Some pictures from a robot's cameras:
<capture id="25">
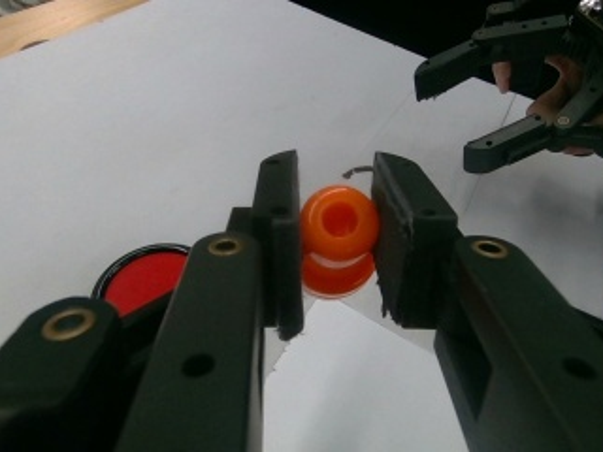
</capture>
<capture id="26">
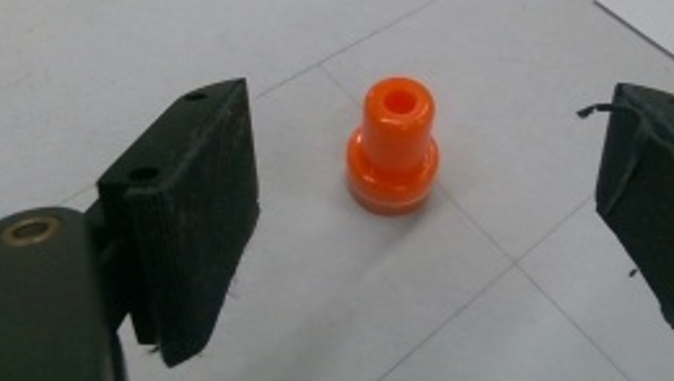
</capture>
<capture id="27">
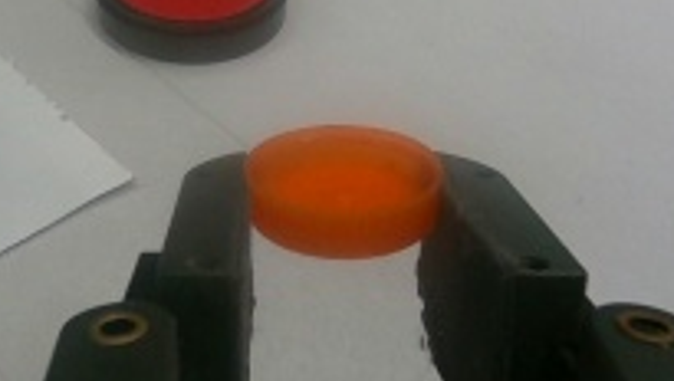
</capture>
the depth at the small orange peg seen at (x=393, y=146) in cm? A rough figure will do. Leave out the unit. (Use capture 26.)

14

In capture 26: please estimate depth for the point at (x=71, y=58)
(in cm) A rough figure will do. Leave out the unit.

18

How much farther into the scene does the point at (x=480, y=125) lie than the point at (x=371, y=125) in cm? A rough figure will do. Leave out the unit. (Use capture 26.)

3

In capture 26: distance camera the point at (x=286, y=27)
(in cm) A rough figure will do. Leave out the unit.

19

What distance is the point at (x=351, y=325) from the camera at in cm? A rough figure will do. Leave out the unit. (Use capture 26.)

14

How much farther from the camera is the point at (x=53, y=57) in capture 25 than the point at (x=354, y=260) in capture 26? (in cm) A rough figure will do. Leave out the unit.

21

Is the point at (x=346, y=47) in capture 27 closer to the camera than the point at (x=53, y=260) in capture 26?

no

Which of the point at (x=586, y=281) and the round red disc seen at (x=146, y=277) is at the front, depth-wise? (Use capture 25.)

round red disc seen at (x=146, y=277)

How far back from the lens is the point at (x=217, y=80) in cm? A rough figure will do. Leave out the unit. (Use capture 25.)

37

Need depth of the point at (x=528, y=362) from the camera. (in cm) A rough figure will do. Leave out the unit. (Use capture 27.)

7

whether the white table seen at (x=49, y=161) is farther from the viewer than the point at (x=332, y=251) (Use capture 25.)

yes

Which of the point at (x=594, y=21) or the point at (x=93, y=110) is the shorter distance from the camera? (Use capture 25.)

point at (x=594, y=21)

